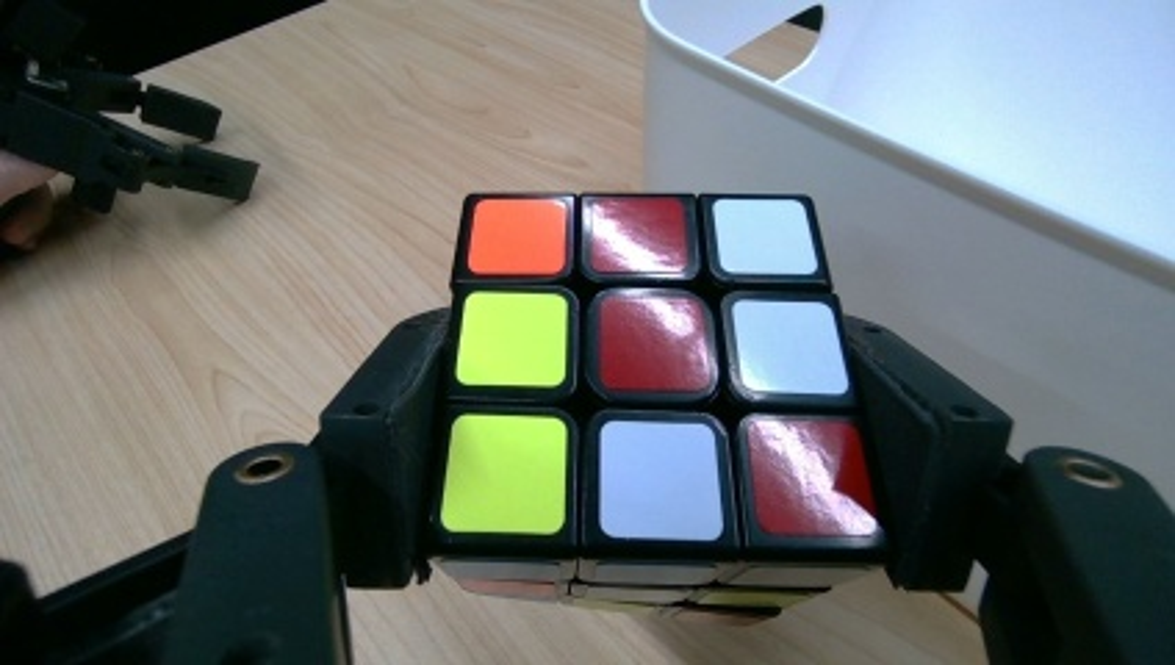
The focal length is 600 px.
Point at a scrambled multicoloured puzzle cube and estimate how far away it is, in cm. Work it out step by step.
Position in the image: (655, 483)
Endpoints: (444, 408), (854, 408)
Size in pixels = 854 - 444 = 410 px
True size ~ 5.8 cm
Distance = focal length * true size / size in pixels = 600 * 5.8 / 410 = 8.5 cm
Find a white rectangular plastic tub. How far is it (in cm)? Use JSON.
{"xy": [968, 117], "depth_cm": 26.1}
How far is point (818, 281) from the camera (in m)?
0.10
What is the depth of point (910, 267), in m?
0.13
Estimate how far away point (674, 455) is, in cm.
8.1
